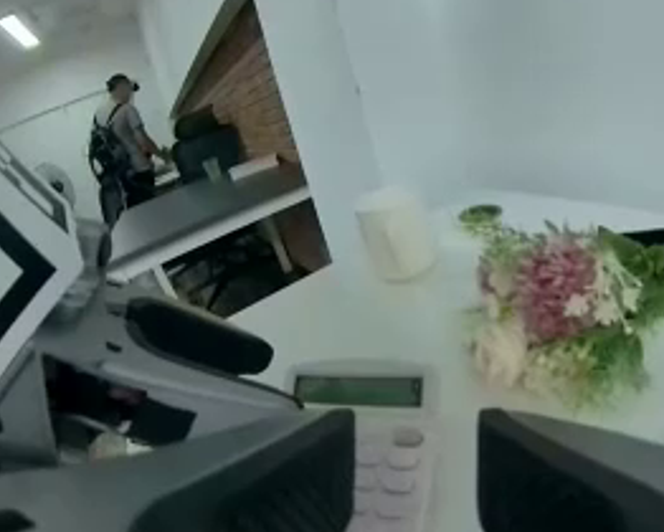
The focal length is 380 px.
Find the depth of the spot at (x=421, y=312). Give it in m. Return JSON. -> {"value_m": 0.38}
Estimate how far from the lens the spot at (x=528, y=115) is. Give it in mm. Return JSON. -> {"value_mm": 519}
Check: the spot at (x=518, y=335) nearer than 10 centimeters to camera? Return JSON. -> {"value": false}
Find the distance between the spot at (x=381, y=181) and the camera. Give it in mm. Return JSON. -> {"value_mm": 642}
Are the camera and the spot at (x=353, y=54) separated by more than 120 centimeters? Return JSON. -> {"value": false}
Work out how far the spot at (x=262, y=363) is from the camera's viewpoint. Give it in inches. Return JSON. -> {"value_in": 10}
